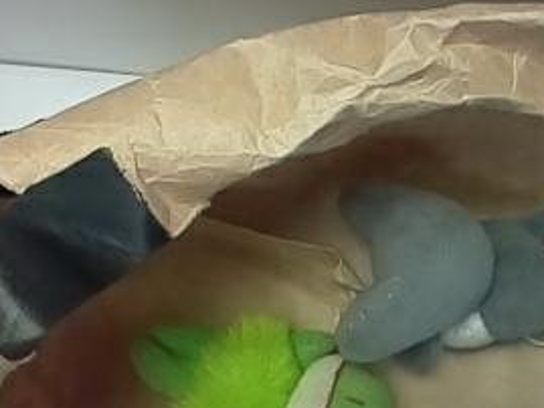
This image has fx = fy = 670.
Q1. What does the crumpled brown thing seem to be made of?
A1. It seems to be made of paper.

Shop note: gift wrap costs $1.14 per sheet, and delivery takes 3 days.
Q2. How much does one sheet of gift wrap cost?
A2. One sheet of gift wrap costs $1.14.

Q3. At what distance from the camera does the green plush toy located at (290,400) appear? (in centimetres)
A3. 17.4

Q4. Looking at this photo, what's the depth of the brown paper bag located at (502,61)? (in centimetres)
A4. 12.6

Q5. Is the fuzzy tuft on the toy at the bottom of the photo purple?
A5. No, the fuzzy tuft is bright lime green.

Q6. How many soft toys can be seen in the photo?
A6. Two soft toys can be seen.

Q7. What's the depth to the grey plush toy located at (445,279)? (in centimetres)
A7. 16.4

